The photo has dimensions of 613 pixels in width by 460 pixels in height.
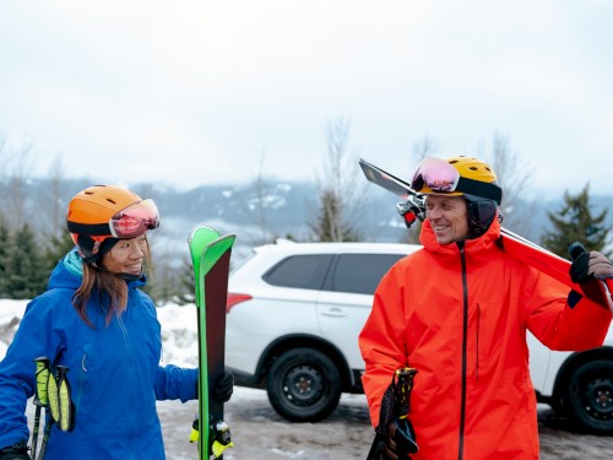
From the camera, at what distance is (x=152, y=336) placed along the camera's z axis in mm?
2628

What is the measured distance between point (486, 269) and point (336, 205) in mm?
31518

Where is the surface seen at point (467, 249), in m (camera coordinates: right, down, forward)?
(0.62, 0.08, 2.42)

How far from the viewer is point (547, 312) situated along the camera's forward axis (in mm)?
2347

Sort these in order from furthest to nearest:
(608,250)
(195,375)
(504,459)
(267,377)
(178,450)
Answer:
(608,250), (267,377), (178,450), (195,375), (504,459)

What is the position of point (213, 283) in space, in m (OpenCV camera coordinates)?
(-0.37, 0.21, 2.52)

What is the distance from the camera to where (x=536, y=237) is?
4150cm

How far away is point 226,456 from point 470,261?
3.99 m

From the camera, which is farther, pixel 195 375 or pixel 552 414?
pixel 552 414

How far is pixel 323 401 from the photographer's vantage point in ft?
22.3

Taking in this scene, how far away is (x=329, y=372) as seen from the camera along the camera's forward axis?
673cm

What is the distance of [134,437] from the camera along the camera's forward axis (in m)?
2.44

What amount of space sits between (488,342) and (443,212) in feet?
1.74

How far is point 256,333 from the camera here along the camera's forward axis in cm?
690

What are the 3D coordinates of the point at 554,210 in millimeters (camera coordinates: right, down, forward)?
(13865, -1095, 34977)

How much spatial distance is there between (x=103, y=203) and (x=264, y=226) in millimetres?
36253

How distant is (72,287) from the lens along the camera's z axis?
97.3 inches

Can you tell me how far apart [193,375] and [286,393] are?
4.26m

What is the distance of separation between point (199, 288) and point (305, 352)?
4.59 metres

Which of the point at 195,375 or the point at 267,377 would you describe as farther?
the point at 267,377

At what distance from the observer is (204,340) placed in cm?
245

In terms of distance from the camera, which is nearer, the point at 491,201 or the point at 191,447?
the point at 491,201

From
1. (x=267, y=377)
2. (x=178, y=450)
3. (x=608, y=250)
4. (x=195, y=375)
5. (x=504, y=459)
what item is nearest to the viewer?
(x=504, y=459)
